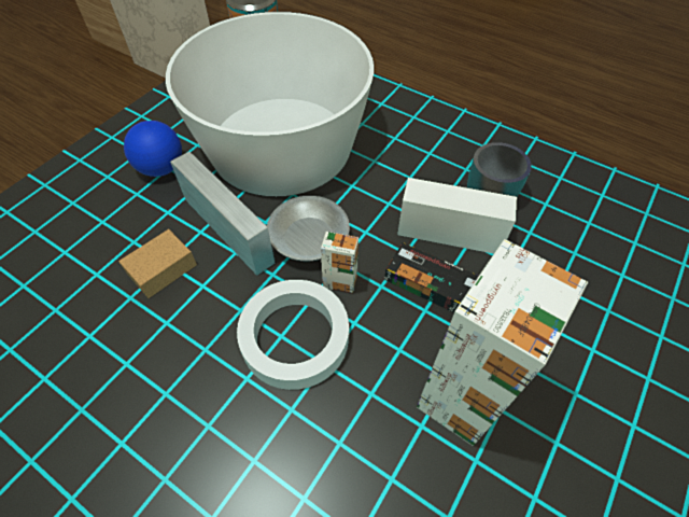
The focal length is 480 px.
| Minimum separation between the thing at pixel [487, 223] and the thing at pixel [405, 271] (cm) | 2.5 cm |
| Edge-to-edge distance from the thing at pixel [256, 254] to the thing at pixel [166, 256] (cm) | 4.1 cm |
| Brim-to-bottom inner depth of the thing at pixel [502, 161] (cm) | 5.6 cm |
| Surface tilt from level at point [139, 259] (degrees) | 0 deg |
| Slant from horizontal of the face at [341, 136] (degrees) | 78 deg |
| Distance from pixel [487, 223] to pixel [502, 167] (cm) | 11.6 cm |
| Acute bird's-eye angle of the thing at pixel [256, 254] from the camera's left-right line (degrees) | 48 deg |
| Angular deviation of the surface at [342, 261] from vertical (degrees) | 0 deg |
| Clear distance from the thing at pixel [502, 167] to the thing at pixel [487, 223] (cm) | 2.1 cm |
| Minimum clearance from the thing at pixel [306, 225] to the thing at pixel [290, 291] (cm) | 2.5 cm |
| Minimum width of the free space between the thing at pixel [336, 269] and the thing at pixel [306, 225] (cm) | 0.5 cm |
